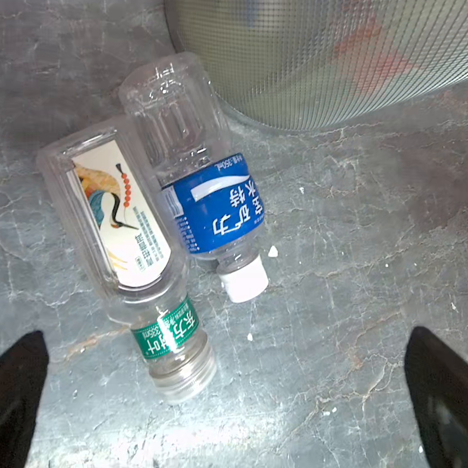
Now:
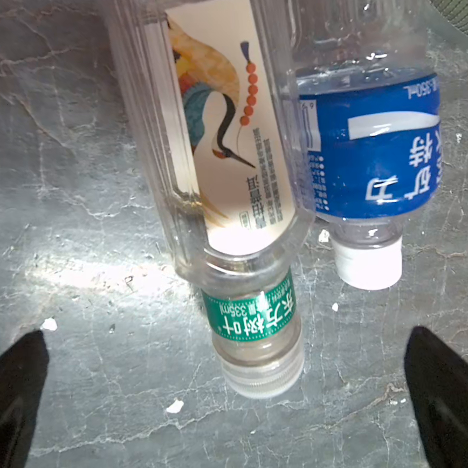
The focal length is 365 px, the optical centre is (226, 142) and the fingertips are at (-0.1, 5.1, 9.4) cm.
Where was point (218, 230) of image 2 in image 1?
[123, 271]
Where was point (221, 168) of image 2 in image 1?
[118, 233]
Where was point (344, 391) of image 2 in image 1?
[280, 411]
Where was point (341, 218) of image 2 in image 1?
[208, 252]
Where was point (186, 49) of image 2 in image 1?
[86, 175]
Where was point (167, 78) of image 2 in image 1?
[78, 192]
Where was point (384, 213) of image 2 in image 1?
[230, 240]
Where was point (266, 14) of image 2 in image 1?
[127, 147]
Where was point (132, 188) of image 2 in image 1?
[76, 279]
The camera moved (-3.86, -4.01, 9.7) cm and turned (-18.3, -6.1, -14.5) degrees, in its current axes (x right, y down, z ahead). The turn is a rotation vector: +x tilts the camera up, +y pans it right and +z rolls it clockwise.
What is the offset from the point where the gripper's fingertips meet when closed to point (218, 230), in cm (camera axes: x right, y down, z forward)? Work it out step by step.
Same point in image 1: (123, 271)
Lens distortion: small
Without the rotation = (123, 271) rotated by (18.3, 6.1, 14.5) degrees = (155, 126)
Parallax in y = 126 - 230 = -104 px
Pixels from centre = 126 - 142 = -16 px
Depth = (focal length * move down - pixels from centre * move ahead) / parallax = (365 * (-4.01) - (-16) * 9.7) / (-104) = (-1463.65 - (-155.2)) / (-104) = -1308.45 / (-104) = 12.6 cm
Right of the camera ≈ -0.3 cm
Down from the camera ≈ 2.8 cm
From the fingertips = (right, down, depth) - fingertips = (-0.3, 2.8, 12.6) - (-0.1, 5.1, 9.4) = (-0.2, -2.3, 3.2) cm
Between the fingers? no
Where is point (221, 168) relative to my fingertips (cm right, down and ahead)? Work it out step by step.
Same point in image 1: (118, 233)
Lens distortion: small, but non-square pixels can throw off triangulation
Depth by eye ≈ 11.5 cm
Right of the camera = (x - centre x) * depth / focal length = (221 - 226) * 11.5 / 365 = -0.2 cm
Down from the camera = (y - centre y) * depth / focal length = (168 - 142) * 11.5 / 365 = 0.8 cm
From the fingertips = (right, down, depth) - fingertips = (-0.2, 0.8, 11.5) - (-0.1, 5.1, 9.4) = (-0.1, -4.3, 2.1) cm
Between the fingers? no
